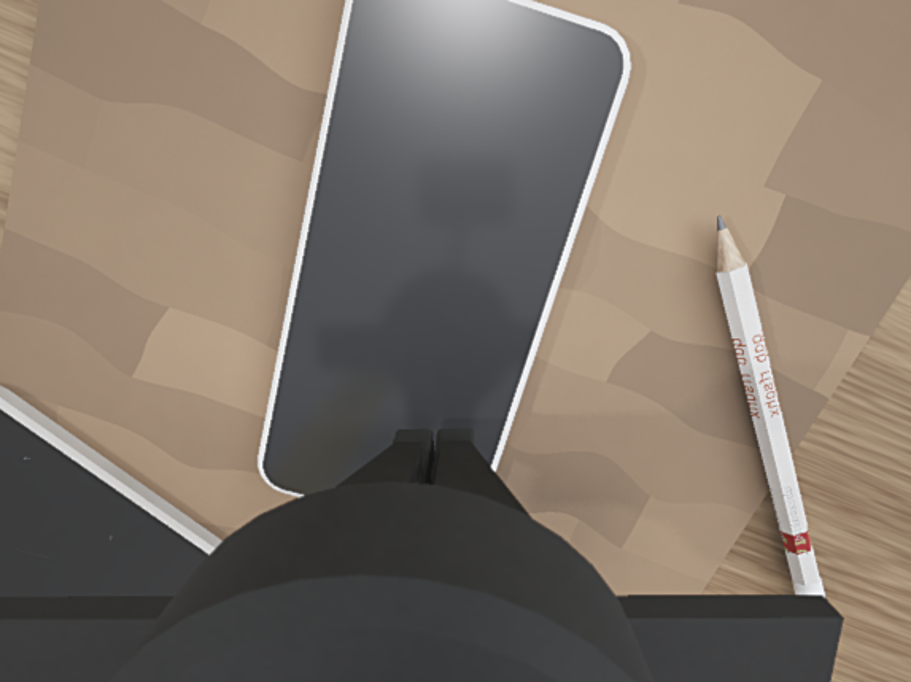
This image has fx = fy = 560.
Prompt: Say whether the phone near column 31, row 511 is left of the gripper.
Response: yes

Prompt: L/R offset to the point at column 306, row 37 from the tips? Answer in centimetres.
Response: left by 3.5cm

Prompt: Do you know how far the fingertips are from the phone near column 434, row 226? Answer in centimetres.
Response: 6.3cm

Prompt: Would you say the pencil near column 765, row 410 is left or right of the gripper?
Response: right

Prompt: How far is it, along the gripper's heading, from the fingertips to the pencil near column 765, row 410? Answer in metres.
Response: 0.014m

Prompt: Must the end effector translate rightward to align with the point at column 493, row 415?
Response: yes

